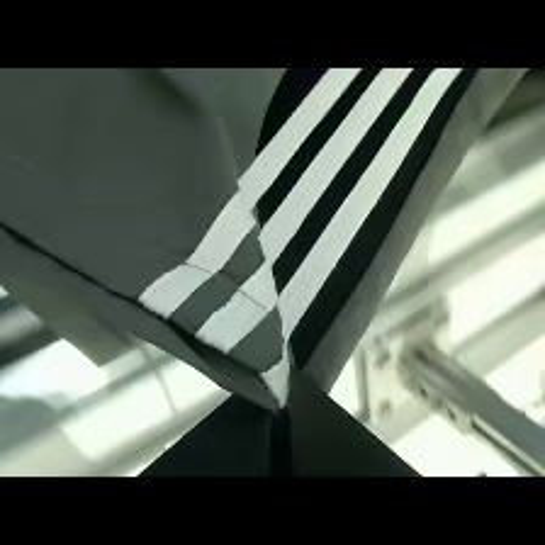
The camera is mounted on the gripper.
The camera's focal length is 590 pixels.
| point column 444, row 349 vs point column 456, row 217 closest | point column 456, row 217 |
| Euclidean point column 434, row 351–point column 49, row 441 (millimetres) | 377 |
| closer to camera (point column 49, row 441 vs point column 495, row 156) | point column 49, row 441 |
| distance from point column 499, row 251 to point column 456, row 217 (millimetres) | 99 |
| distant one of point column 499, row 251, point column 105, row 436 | point column 499, row 251 |
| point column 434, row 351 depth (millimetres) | 581 |
